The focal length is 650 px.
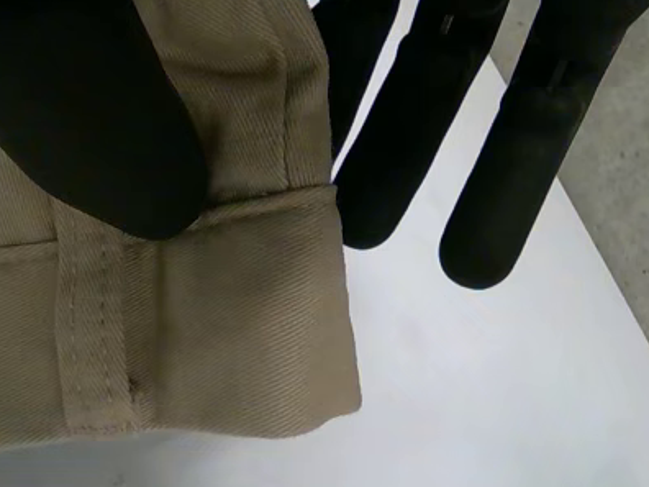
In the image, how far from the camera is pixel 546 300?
1.569ft

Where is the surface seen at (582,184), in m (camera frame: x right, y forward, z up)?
(0.237, 0.614, 0.054)

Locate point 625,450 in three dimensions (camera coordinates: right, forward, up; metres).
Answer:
(0.206, 0.452, -0.142)

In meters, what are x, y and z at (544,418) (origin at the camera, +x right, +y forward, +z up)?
(0.133, 0.398, -0.107)

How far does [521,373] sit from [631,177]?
271 mm

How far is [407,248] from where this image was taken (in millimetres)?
384

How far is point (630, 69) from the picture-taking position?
0.582 m

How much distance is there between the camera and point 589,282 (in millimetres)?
544

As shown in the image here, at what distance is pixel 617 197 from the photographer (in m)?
0.596

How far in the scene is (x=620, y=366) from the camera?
1.682 ft

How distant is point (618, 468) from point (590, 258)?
0.651ft

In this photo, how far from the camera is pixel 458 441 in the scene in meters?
0.320

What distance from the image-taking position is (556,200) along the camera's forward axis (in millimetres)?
586

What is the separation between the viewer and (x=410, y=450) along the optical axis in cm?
29.1
